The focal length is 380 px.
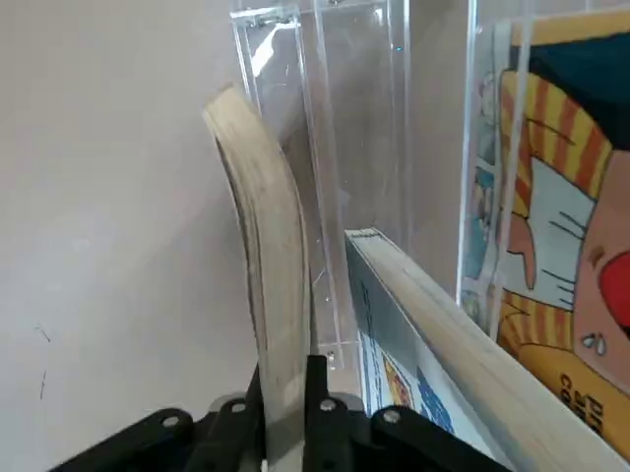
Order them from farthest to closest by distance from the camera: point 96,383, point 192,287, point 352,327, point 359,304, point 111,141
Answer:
point 96,383
point 352,327
point 192,287
point 111,141
point 359,304

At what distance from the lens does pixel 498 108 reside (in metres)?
0.125

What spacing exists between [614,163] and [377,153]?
22.7 cm

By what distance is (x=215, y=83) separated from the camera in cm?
28.6

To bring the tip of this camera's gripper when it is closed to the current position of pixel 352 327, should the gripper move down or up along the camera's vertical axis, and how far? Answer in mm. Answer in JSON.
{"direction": "down", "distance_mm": 38}

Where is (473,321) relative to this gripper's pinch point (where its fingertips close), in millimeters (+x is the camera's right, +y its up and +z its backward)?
(78, 18, -13)

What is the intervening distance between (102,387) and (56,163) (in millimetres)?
257

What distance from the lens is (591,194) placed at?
9.9cm

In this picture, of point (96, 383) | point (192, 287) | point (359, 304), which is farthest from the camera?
point (96, 383)

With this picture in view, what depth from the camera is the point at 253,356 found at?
0.406 meters

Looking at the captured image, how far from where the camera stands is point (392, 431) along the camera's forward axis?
0.316 feet

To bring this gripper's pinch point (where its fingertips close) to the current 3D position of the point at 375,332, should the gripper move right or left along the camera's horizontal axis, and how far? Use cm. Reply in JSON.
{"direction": "right", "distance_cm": 4.3}

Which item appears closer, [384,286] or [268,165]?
[268,165]

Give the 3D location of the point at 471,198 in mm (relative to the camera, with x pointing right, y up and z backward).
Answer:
(62, 16, -153)

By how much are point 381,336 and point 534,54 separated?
0.154m

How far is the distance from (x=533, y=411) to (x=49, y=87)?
1.176ft

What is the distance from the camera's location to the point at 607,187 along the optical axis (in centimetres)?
9.4

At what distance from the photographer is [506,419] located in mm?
113

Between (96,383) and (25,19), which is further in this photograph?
(96,383)

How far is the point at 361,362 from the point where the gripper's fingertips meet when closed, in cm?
15.0

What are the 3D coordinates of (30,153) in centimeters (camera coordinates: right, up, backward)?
(-23.3, 6.8, -30.7)

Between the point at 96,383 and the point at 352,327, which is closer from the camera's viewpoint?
the point at 352,327

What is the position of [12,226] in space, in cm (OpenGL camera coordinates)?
(-27.0, 1.0, -33.5)

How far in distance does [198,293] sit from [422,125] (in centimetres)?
25.5

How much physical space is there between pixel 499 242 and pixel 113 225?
0.316 m

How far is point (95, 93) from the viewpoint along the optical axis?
288 millimetres

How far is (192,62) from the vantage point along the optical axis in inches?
11.00
